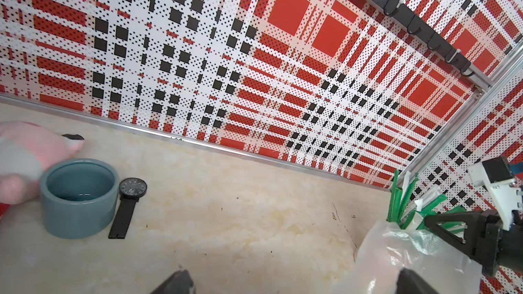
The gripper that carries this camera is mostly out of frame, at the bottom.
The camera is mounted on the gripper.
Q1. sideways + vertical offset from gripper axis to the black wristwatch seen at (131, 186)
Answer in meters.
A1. 0.275 left, then 0.140 down

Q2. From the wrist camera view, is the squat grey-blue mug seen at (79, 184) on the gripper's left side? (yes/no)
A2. yes

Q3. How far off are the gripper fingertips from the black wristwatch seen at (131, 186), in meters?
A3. 0.408

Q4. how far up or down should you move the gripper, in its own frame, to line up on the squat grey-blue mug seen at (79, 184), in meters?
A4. 0.097 down

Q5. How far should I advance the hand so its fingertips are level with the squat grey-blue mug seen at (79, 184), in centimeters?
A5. 20.8

